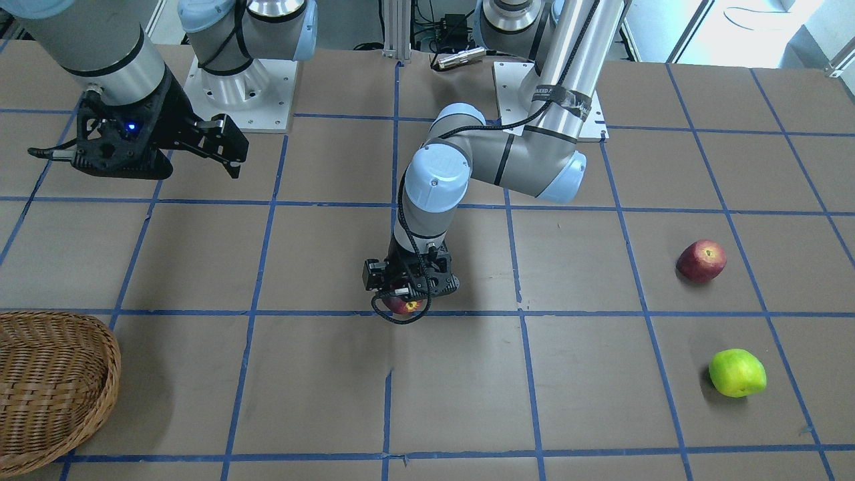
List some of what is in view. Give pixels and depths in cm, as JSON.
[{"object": "red yellow apple", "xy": [702, 260], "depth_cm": 86.8}, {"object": "green apple", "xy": [735, 373], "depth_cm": 75.8}, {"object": "silver connector plug", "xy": [463, 56], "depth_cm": 118.7}, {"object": "aluminium frame post", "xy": [397, 13], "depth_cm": 108.8}, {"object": "wicker basket", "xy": [59, 371], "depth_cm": 75.5}]
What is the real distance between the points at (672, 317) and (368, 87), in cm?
84.5
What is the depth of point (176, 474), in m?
0.704
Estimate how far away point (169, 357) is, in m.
0.795
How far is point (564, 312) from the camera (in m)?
0.868
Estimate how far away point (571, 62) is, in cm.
59.5
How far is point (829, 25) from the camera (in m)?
2.348
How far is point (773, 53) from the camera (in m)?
2.595
